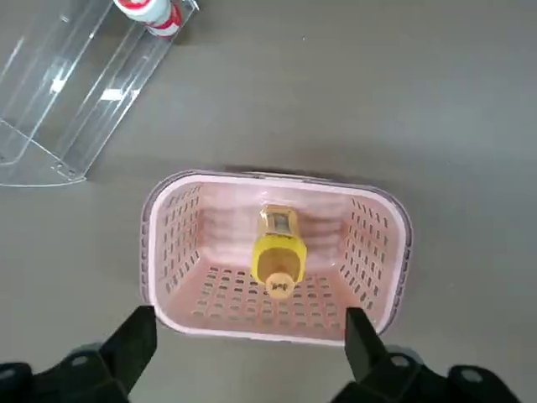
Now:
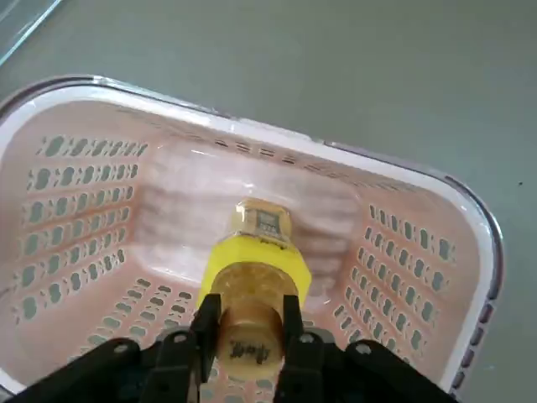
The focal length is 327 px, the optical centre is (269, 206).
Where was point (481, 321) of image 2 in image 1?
[405, 258]
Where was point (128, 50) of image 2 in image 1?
[179, 123]
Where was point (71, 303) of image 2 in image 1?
[183, 284]
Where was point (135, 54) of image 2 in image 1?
[183, 124]
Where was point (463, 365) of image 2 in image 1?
[400, 283]
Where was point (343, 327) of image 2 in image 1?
[345, 276]
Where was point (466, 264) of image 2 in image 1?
[394, 230]
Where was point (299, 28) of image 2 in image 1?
[286, 89]
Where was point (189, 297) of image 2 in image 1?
[244, 274]
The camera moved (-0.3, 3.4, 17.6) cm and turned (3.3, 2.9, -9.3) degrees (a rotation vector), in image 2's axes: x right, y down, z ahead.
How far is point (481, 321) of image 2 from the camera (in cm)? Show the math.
Same point in image 1: (405, 258)
Lens distortion: small
With the camera's turn undone = (405, 258) rotated by (-3.3, -2.9, 9.3) degrees = (376, 296)
Shift in x = 376 - 481 = -105 px
Pixels from centre = 376 - 269 = 107 px
Depth = (focal length * move right - pixels from centre * move ahead) / shift = (327 * (-0.3) - 107 * 17.6) / (-105) = (-98.1 - 1883.2) / (-105) = -1981.3 / (-105) = 18.9 cm
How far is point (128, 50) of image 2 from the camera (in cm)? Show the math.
Same point in image 1: (179, 123)
Lens distortion: small
With the camera's turn undone = (179, 123) rotated by (-3.3, -2.9, 9.3) degrees = (176, 127)
Shift in y = 127 - 50 = 77 px
Pixels from centre = 127 - 206 = -79 px
Depth = (focal length * move down - pixels from centre * move ahead) / shift = (327 * 3.4 - (-79) * 17.6) / 77 = (1111.8 - (-1390.4)) / 77 = 2502.2 / 77 = 32.5 cm
